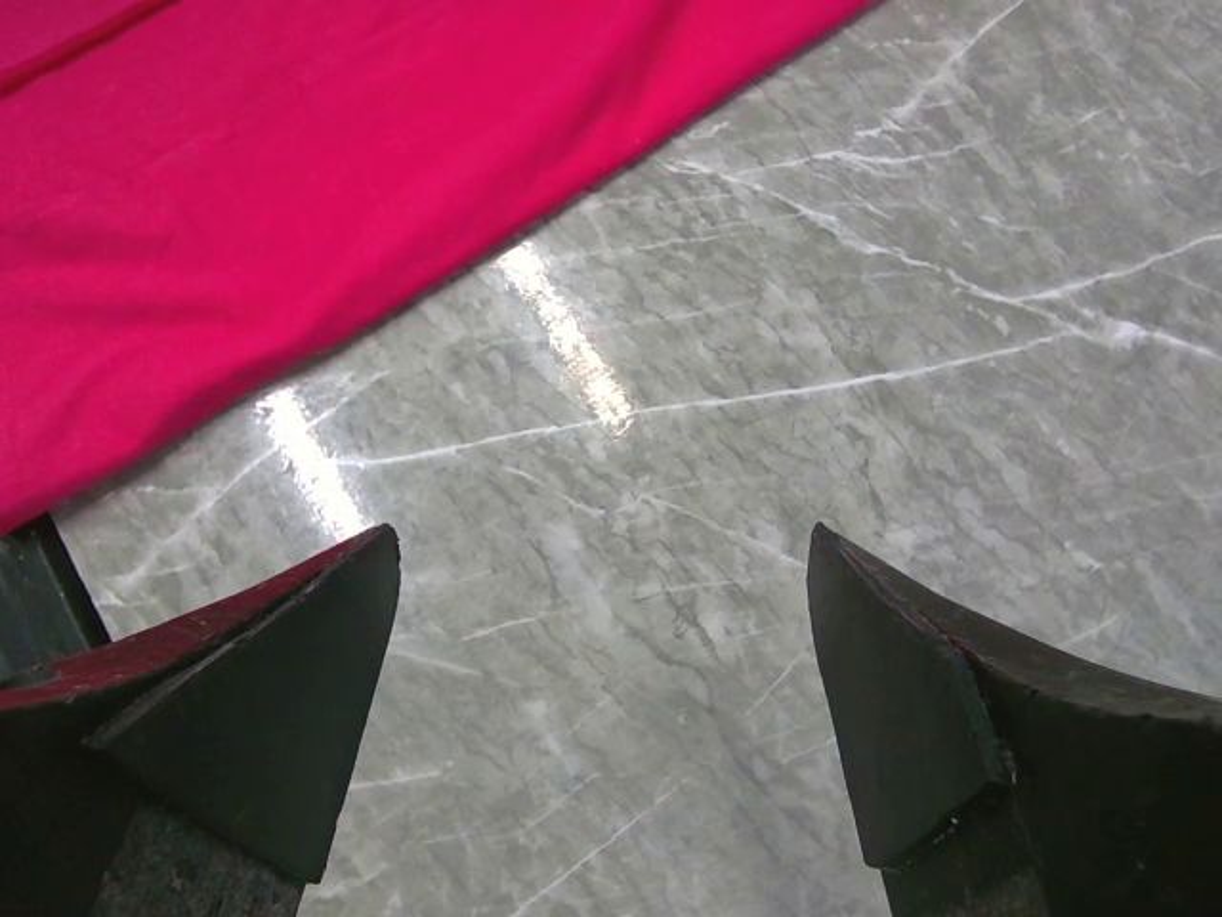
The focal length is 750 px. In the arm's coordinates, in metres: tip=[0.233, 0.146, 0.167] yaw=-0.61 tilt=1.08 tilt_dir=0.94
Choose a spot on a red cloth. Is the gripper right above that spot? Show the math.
Red cloth: at (239, 176)
Going straight down, the gripper lands at: (608, 578)
Error right in the picture ≈ -0.162 m
Error up in the picture ≈ 0.172 m
Picture right, in the arm's axes = (cos(yaw), sin(yaw)) = (cos(-0.61), sin(-0.61)) = (0.820, -0.573)
Picture up, in the arm's axes = (-sin(yaw), cos(yaw)) = (0.573, 0.820)
Move = error right × picture right + error up × picture up = -0.162 × (0.820, -0.573) + 0.172 × (0.573, 0.820) = (-0.034, 0.234) m
Goal = tip + move = (0.233, 0.146) + (-0.034, 0.234) = (0.199, 0.380) m
Length of the move = √((-0.034)² + 0.234²) = 0.236 m
Lined up (within 0.02 m)? 0.236 ≥ 0.02, so no
